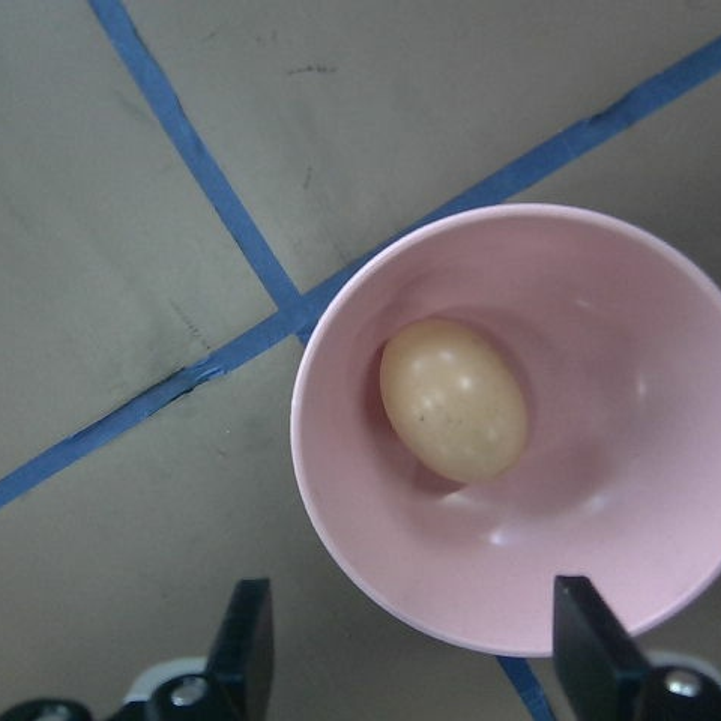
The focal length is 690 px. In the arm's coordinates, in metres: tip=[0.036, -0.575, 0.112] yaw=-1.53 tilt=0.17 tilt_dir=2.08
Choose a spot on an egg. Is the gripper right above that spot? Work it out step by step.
Egg: pixel (452, 401)
Spot straight below the gripper: (428, 474)
Gap right in the picture ~ 0.008 m
Gap up in the picture ~ 0.033 m
Picture right, in the arm's axes = (cos(yaw), sin(yaw)) = (cos(-1.53), sin(-1.53)) = (0.041, -0.999)
Picture up, in the arm's axes = (-sin(yaw), cos(yaw)) = (0.999, 0.041)
Move = gap right * picture right + gap up * picture up = 0.008 * (0.041, -0.999) + 0.033 * (0.999, 0.041) = (0.033, -0.007) m
New position = tip + move = (0.036, -0.575) + (0.033, -0.007) = (0.069, -0.582) m
Length of the move = sqrt(0.033**2 + (-0.007)**2) = 0.034 m
Lined up (within 0.02 m)? 0.034 >= 0.02, so no
